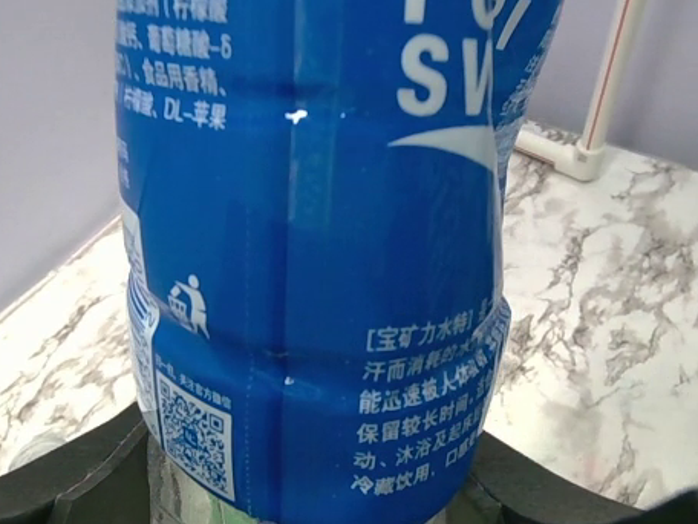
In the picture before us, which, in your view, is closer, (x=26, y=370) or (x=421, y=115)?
(x=421, y=115)

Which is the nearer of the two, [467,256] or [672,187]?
[467,256]

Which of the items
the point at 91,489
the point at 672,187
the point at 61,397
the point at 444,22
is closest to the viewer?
the point at 444,22

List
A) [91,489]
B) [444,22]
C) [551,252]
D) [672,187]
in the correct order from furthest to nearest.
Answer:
1. [672,187]
2. [551,252]
3. [91,489]
4. [444,22]

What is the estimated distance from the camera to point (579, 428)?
0.535 meters

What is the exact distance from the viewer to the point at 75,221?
2.406ft

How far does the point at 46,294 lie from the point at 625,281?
25.56 inches

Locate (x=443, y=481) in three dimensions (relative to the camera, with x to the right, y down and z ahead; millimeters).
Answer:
(12, 28, 74)

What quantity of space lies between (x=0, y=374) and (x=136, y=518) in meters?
0.631

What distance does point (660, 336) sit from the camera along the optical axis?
59.2 centimetres

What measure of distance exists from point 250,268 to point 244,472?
0.084 feet

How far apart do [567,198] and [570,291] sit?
0.144m

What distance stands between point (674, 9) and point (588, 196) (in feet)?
0.714

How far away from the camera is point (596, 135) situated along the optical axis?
27.49 inches

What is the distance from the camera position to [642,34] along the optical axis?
2.403 ft

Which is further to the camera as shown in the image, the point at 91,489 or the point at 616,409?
the point at 616,409

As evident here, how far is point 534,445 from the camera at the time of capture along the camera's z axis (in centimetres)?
52.6

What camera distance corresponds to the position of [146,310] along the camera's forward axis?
0.072 meters

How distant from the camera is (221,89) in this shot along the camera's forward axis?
0.185ft

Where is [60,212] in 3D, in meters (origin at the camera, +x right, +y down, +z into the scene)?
(-0.347, -0.060, 0.712)

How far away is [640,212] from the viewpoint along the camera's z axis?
2.314ft

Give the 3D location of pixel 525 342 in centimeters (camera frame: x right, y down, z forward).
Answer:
(17.5, 8.1, 59.9)
